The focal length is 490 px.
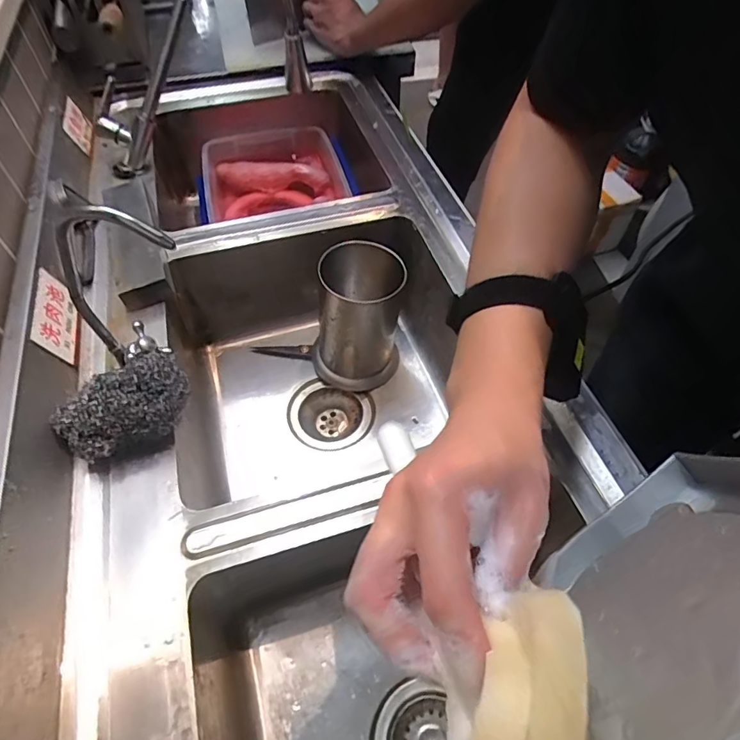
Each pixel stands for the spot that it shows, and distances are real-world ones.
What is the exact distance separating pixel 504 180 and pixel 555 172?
3.3 cm

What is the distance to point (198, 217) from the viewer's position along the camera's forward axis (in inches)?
35.19

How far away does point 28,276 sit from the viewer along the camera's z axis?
18.70 inches

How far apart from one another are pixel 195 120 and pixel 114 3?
0.199 meters

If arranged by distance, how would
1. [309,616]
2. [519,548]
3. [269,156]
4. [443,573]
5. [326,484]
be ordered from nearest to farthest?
[443,573], [519,548], [309,616], [326,484], [269,156]

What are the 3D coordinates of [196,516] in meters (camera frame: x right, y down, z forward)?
(-0.138, 0.117, 0.390)

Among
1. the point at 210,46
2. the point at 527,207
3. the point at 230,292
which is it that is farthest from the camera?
the point at 210,46

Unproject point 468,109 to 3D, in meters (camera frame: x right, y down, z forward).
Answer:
(0.241, -0.640, 1.204)

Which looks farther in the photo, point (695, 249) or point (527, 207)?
point (695, 249)

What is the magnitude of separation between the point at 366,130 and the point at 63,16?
1.522ft

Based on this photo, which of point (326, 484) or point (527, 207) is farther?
point (326, 484)

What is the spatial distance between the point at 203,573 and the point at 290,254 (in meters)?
0.390

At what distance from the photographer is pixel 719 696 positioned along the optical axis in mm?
142

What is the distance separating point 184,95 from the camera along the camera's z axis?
2.605 feet

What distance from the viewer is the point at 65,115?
2.177 ft

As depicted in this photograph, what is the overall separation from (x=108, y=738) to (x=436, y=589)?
27.8 centimetres

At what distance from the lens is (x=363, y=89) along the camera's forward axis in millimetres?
812

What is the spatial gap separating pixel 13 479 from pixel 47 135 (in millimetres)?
466

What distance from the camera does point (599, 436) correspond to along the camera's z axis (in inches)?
16.72

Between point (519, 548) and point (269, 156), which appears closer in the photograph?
point (519, 548)

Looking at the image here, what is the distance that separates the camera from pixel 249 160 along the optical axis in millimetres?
852

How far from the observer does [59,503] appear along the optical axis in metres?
0.384

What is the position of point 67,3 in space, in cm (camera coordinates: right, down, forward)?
(-44.3, -53.6, 71.7)
